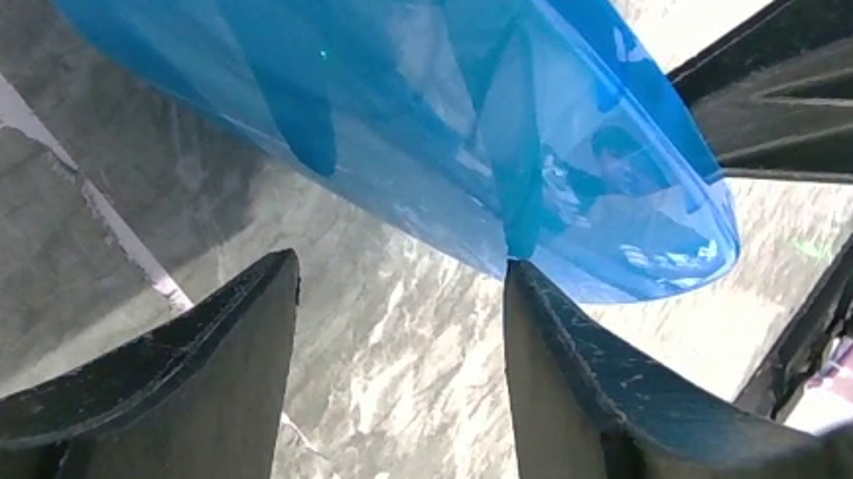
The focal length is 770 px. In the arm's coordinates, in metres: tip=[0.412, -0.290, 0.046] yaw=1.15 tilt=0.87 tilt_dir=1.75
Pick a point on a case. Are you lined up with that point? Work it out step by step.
Case: at (355, 0)
Where the gripper would land if lowered vertically: (299, 216)
Error right in the picture: about -0.026 m (as if seen from straight overhead; perspective puts the point's pixel right of the landing spot)
Error up in the picture: about 0.061 m
Picture right, in the arm's axes = (cos(yaw), sin(yaw)) = (cos(1.15), sin(1.15)) = (0.408, 0.913)
Picture up, in the arm's axes = (-sin(yaw), cos(yaw)) = (-0.913, 0.408)
Move = error right * picture right + error up * picture up = -0.026 * (0.408, 0.913) + 0.061 * (-0.913, 0.408) = (-0.066, 0.001) m
Target = tip + move = (0.412, -0.290) + (-0.066, 0.001) = (0.346, -0.289) m
Distance to move = sqrt((-0.066)^2 + 0.001^2) = 0.066 m
Lined up (within 0.02 m)? 0.066 >= 0.02, so no
